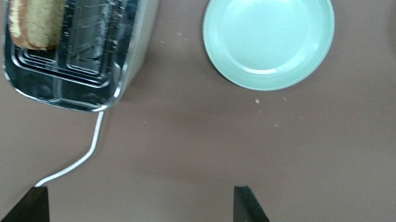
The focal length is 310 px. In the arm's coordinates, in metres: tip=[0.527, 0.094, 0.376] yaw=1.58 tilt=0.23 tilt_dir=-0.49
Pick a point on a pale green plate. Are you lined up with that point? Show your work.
Pale green plate: pixel (270, 27)
Going straight down, the gripper lands at: (180, 46)
Error right in the picture ≈ 0.145 m
Error up in the picture ≈ 0.034 m
Picture right, in the arm's axes = (cos(yaw), sin(yaw)) = (cos(1.58), sin(1.58)) = (-0.009, 1.000)
Picture up, in the arm's axes = (-sin(yaw), cos(yaw)) = (-1.000, -0.009)
Move = error right · picture right + error up · picture up = 0.145 · (-0.009, 1.000) + 0.034 · (-1.000, -0.009) = (-0.035, 0.145) m
Goal = tip + move = (0.527, 0.094) + (-0.035, 0.145) = (0.492, 0.239) m
Distance to move = √((-0.035)² + 0.145²) = 0.149 m
Lined up (within 0.02 m)? 0.149 ≥ 0.02, so no
